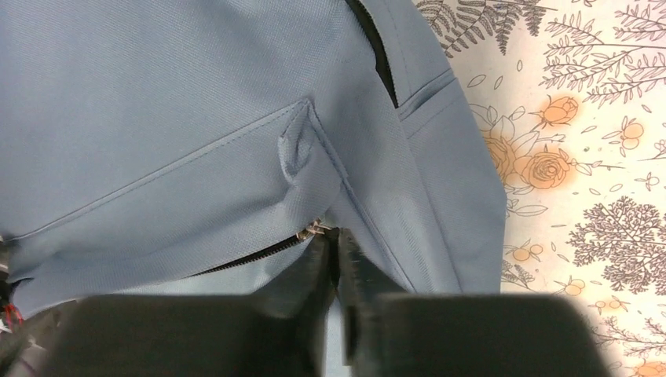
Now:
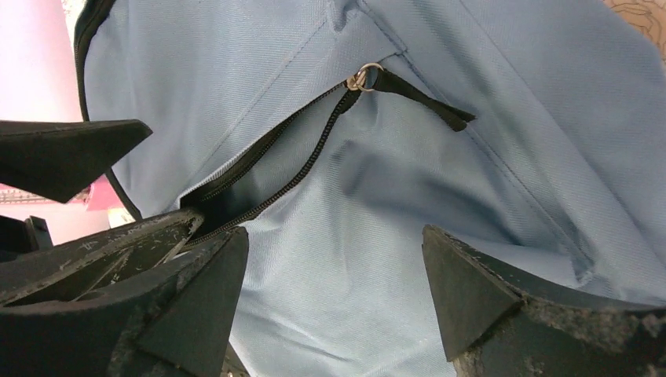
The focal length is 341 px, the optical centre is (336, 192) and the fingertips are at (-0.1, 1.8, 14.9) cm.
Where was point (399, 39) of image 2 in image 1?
[344, 165]
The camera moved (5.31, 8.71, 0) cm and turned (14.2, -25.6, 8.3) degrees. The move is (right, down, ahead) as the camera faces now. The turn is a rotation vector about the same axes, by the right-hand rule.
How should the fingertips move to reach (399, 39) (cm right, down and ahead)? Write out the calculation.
Same point in image 1: (344, 165)
Lens distortion: small
Corrected for the turn = (344, 165) rotated by (-14.2, 25.6, -8.3) degrees = (513, 240)
Parallax in y = 240 - 39 = 201 px
Pixels from centre = 240 - 192 = 48 px
Depth = (focal length × move down - pixels from centre × move ahead) / parallax = (341 × 8.71 - 48 × 0) / 201 = (2970.11 - 0) / 201 = 2970.11 / 201 = 14.8 cm
Right of the camera = (x - centre x) × depth / focal length = (399 - 336) × 14.8 / 341 = 2.7 cm
Down from the camera = (y - centre y) × depth / focal length = (39 - 192) × 14.8 / 341 = -6.6 cm
Offset = (right, down, depth) - fingertips = (2.7, -6.6, 14.8) - (-0.1, 1.8, 14.9) = (2.8, -8.4, -0.1) cm
Is that point where the fingertips would close? no
